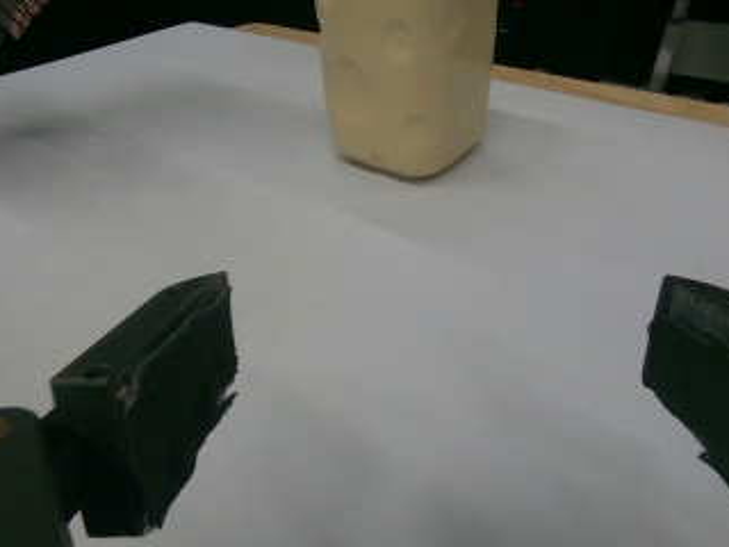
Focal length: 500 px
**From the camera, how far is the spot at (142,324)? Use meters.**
About 0.072 meters.

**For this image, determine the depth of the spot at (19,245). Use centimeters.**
About 27.6 centimeters.

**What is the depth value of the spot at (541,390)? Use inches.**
About 7.1 inches.

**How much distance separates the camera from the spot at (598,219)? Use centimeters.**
About 25.8 centimeters.

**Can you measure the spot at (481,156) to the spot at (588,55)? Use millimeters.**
About 1528 millimeters.

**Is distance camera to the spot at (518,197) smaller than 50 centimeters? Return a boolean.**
True

